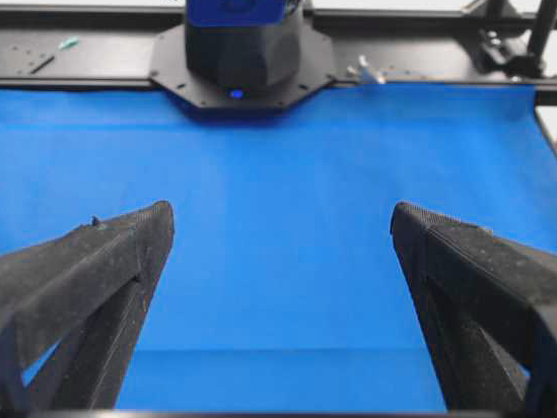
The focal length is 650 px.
How much depth separates the surface at (x=234, y=348) from the surface at (x=369, y=137) (inches)?

The surface at (x=369, y=137) is 7.3 inches farther back.

How much depth separates the surface at (x=170, y=333) from the surface at (x=388, y=204) (inches)?

The surface at (x=388, y=204) is 4.3 inches farther back.

Tell me the distance from the camera to the surface at (x=36, y=94). In inches, please.

Roughly 26.6 inches.

how far is it the surface at (x=388, y=204) to the surface at (x=288, y=183)
In inches, please.

Close to 3.7 inches.

How far are the surface at (x=234, y=348) and the surface at (x=170, y=333) from each other (inches)?

They're about 1.9 inches apart.

camera to the surface at (x=530, y=90) distance pls
In inches, please.

Roughly 27.0 inches from the viewpoint.

